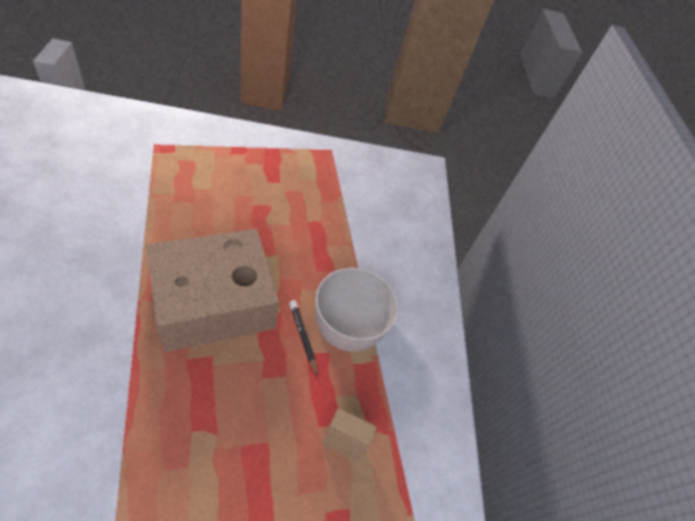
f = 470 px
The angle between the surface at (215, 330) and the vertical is 0 deg.
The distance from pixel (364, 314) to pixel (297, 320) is 9.4 cm.
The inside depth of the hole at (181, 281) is 0.7 cm.
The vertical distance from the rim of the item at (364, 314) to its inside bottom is 4.2 cm.
